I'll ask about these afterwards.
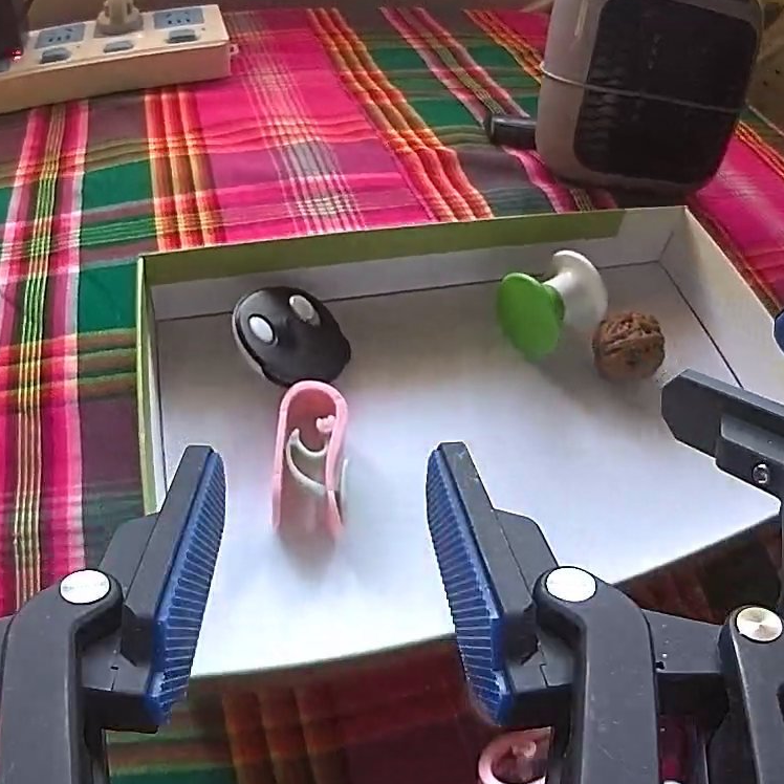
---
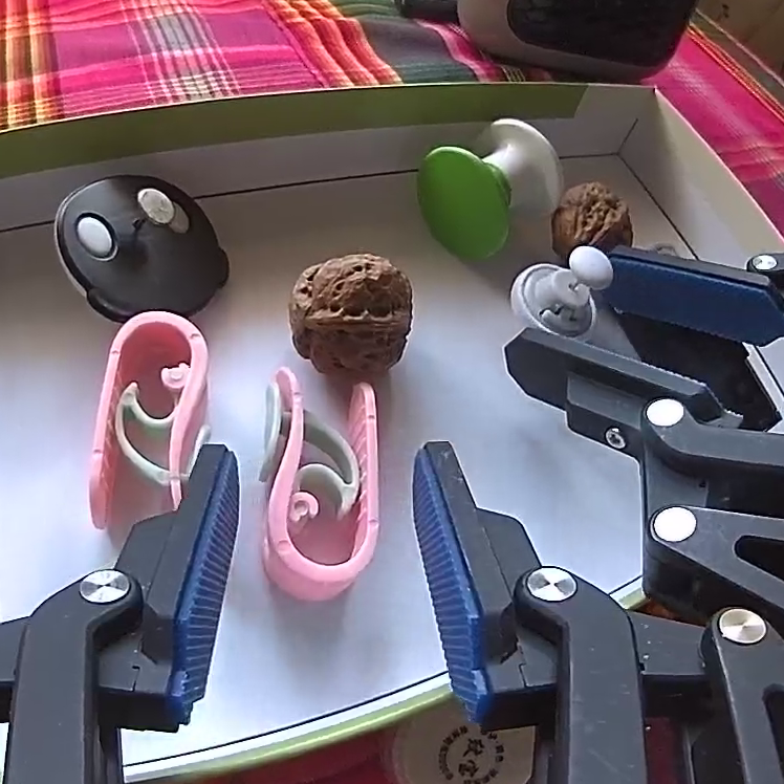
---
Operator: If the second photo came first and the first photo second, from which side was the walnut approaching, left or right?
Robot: left
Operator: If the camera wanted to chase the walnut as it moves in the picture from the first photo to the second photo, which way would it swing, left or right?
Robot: left
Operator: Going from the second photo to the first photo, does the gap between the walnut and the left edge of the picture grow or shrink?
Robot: grow
